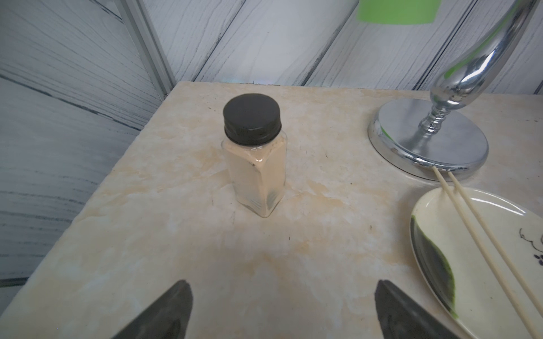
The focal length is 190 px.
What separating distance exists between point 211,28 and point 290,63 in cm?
14.5

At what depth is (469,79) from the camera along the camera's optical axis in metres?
0.203

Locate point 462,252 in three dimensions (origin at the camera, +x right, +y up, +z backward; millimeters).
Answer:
(175, -65, -179)

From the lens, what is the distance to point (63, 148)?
0.772 ft

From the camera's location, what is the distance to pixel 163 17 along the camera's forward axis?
0.981 ft

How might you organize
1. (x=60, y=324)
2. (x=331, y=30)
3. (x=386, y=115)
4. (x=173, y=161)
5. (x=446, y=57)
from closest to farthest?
1. (x=60, y=324)
2. (x=173, y=161)
3. (x=386, y=115)
4. (x=331, y=30)
5. (x=446, y=57)

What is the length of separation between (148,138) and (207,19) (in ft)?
0.668

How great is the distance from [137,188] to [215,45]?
0.259m

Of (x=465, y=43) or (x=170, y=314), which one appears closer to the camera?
(x=170, y=314)

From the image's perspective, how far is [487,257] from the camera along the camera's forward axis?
16.3 centimetres

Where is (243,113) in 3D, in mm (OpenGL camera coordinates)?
(-25, 44, -135)

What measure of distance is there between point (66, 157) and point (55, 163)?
0.015 meters

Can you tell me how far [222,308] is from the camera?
156 mm

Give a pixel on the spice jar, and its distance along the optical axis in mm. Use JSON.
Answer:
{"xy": [254, 152], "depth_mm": 138}

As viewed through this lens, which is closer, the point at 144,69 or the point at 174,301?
the point at 174,301

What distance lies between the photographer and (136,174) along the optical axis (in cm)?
23.9

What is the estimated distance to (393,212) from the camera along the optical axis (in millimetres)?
212

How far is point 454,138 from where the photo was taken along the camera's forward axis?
0.254 meters
